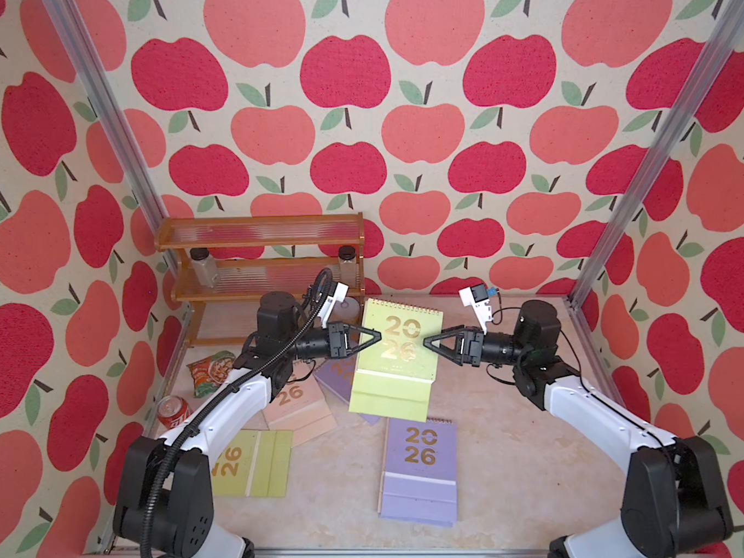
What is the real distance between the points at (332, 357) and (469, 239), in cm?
63.7
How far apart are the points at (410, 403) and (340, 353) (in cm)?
16.4
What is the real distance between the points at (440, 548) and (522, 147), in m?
0.904
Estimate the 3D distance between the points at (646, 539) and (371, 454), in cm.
55.0
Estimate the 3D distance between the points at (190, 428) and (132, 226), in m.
0.678
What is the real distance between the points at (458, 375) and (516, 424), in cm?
18.5
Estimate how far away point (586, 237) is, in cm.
110.4
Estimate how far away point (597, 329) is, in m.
1.172
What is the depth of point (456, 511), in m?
0.805
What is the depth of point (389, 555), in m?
0.801
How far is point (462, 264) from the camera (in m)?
1.188
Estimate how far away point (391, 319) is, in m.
0.751
